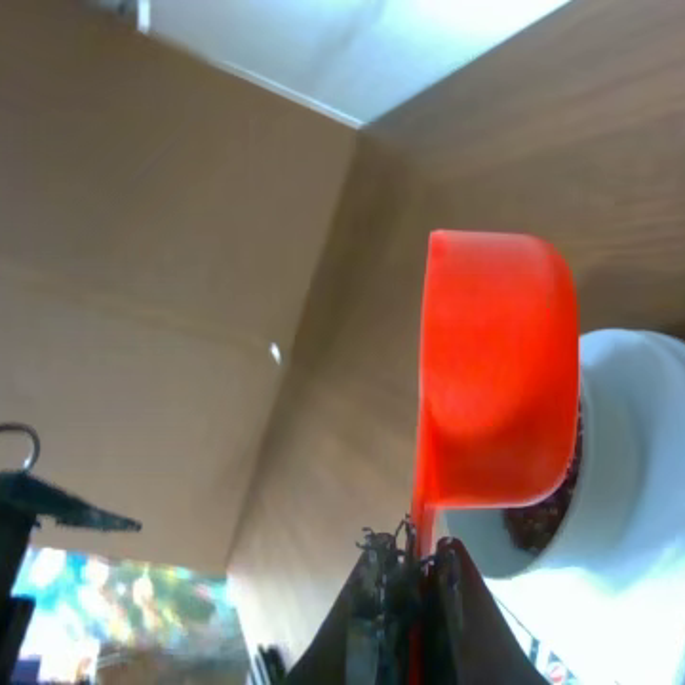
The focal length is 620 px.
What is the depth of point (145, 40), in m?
0.93
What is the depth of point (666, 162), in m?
0.39
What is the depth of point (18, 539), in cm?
39.5
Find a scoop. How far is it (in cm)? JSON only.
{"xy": [501, 330], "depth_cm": 10.7}
